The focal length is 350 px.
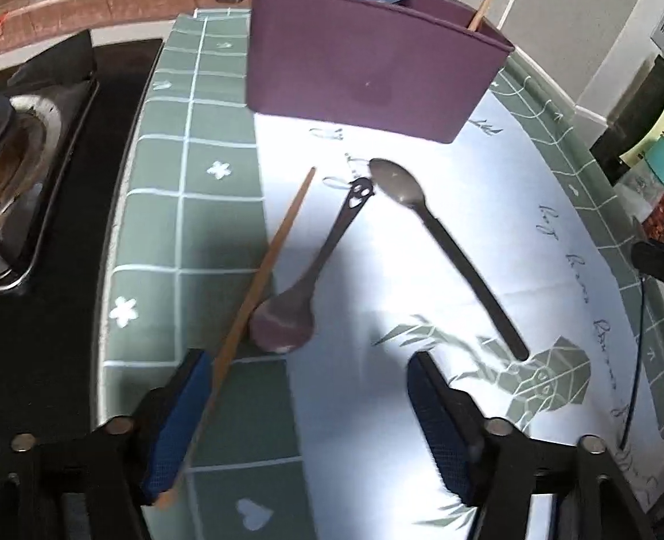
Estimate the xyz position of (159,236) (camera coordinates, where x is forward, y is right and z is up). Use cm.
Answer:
(16.8, -9.0, 1.7)

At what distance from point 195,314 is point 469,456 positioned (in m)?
0.131

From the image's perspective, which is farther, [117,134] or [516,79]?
[516,79]

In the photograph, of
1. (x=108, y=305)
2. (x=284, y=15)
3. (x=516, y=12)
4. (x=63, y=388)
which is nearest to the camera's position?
(x=63, y=388)

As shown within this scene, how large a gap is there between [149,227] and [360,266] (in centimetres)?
11.7

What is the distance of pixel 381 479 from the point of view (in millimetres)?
139

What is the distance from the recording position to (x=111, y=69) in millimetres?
235

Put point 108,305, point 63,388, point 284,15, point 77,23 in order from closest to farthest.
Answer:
point 63,388
point 108,305
point 284,15
point 77,23

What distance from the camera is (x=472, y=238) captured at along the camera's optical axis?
227mm

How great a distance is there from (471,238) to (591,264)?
0.141 m

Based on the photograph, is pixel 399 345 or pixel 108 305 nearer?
pixel 108 305

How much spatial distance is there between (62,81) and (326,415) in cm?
31.0

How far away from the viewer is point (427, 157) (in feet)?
0.860

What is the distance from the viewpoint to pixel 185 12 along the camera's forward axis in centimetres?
31.1

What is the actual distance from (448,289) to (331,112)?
15.2cm

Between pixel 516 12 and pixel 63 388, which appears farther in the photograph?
pixel 516 12

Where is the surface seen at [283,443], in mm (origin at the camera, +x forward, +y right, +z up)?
(139, -20, -75)

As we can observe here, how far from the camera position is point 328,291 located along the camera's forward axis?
0.181 m

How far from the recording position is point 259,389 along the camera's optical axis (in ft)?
0.484

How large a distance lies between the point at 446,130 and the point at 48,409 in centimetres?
32.4

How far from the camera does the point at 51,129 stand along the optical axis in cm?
18.1

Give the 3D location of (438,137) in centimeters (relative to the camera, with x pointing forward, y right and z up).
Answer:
(27.2, 9.0, 11.0)

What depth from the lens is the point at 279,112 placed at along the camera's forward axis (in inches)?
9.52
